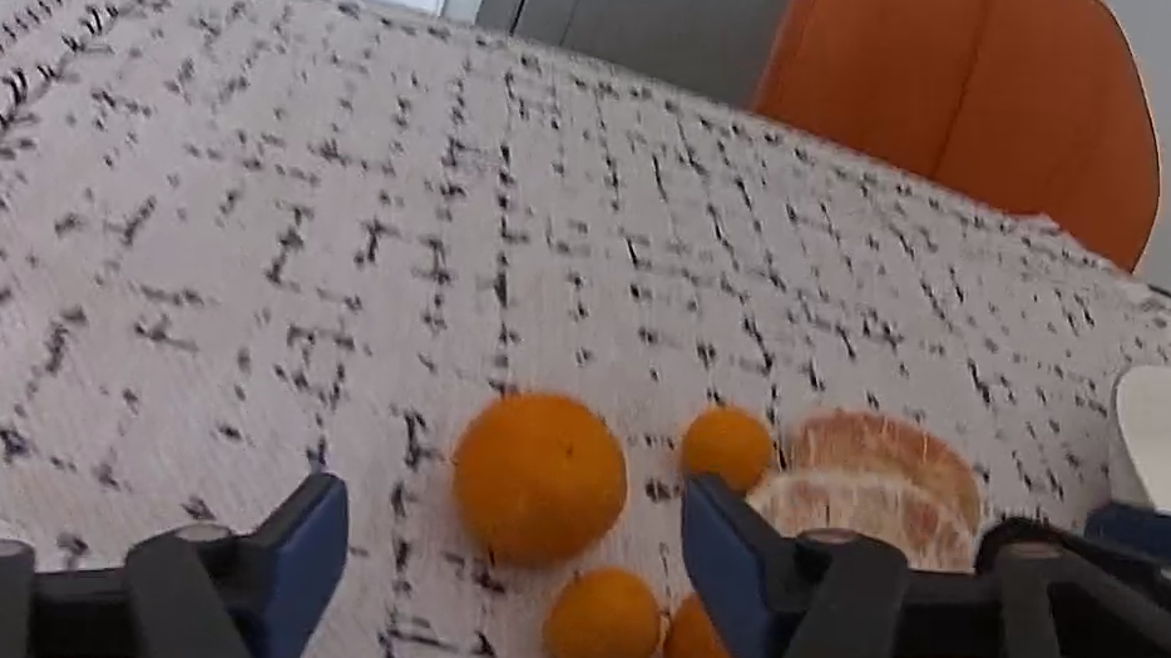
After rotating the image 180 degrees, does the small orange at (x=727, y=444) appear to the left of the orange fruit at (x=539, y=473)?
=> Yes.
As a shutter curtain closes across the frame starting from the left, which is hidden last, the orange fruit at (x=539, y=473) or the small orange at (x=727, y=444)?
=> The small orange.
